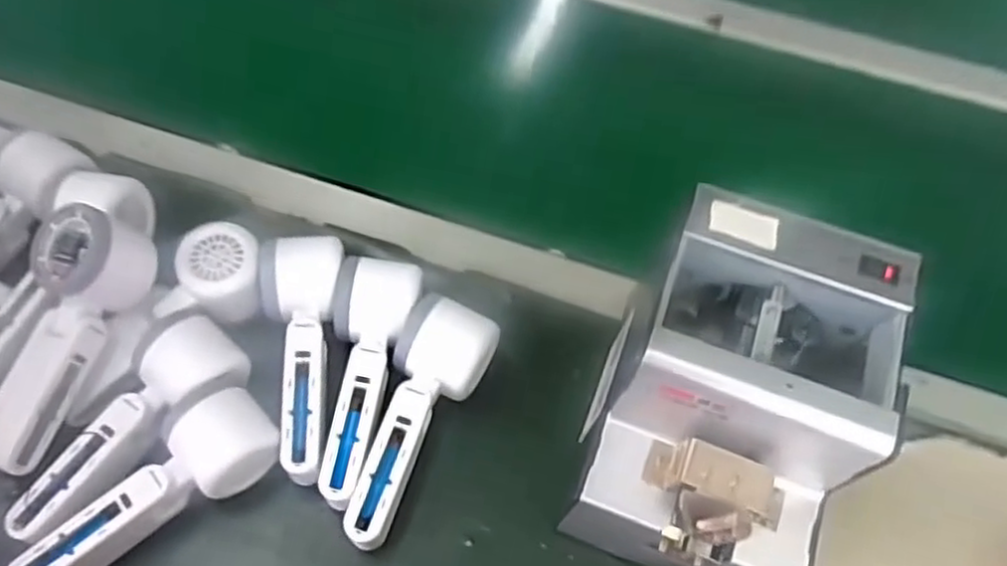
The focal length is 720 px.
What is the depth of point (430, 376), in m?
0.429
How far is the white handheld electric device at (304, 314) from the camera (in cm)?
47.2
